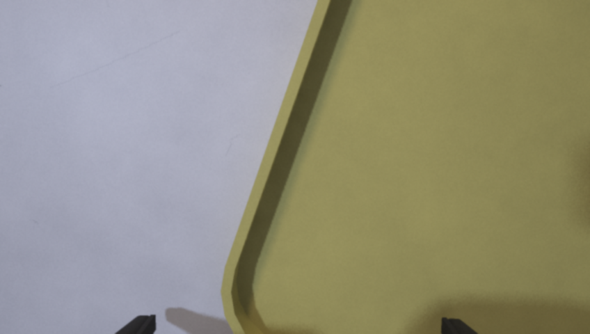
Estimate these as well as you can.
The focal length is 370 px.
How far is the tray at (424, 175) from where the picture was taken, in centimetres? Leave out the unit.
12.8
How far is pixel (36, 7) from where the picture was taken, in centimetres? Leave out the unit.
12.8
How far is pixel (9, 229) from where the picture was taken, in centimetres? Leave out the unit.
14.0
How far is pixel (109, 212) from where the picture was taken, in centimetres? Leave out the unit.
13.8
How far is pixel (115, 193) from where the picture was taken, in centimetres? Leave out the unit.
13.7
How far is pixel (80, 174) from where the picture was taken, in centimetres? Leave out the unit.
13.6
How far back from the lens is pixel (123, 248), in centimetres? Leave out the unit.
14.0
